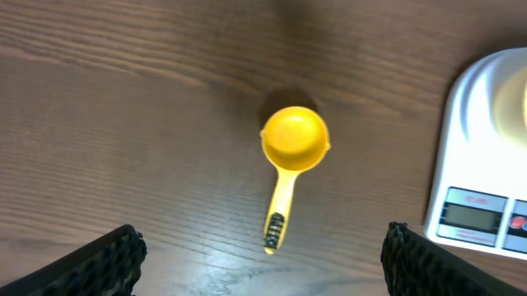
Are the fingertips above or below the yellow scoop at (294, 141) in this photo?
Below
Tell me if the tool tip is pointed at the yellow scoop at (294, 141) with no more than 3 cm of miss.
No
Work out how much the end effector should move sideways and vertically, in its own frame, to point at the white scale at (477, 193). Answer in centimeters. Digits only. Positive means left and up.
(-22.0, -9.1)
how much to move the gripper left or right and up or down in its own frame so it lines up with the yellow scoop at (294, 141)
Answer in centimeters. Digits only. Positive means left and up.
(-3.1, -4.6)
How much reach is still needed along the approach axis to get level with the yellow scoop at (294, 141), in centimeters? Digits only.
19.0
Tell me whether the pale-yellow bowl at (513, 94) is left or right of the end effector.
right
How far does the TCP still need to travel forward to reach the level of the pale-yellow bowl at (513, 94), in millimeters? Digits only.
160
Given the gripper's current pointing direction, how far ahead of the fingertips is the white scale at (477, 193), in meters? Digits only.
0.156
